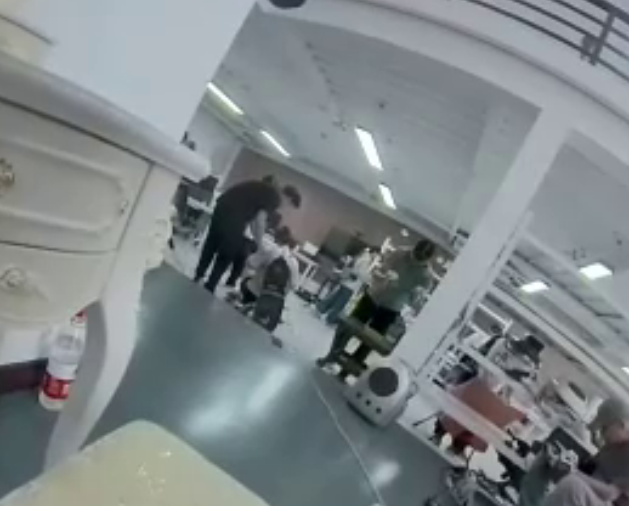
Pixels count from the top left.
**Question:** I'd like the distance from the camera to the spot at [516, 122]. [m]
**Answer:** 3.00 metres

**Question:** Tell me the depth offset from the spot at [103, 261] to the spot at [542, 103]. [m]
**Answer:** 2.10 metres

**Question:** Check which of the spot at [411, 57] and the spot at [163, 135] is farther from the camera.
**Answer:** The spot at [411, 57]

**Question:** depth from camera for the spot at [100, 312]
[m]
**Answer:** 0.46 metres

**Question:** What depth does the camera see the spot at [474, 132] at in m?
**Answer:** 3.74 metres

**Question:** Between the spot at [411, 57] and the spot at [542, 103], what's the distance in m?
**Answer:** 1.09 metres

